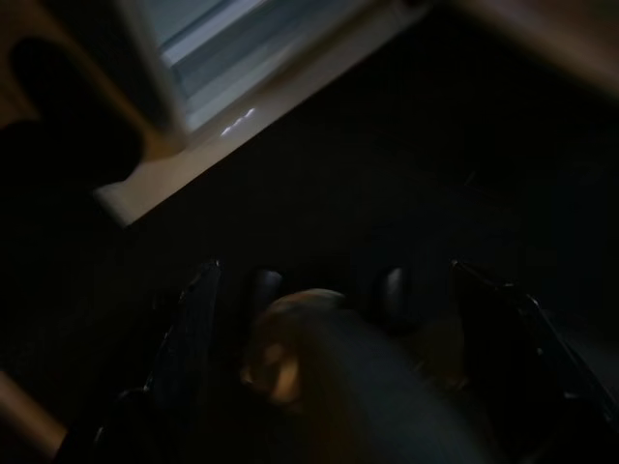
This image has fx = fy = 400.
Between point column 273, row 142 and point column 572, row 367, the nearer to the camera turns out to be point column 572, row 367.
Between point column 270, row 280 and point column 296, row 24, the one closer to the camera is point column 296, row 24.
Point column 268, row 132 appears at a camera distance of 638 mm.
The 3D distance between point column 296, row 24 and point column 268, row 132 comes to 170 mm.
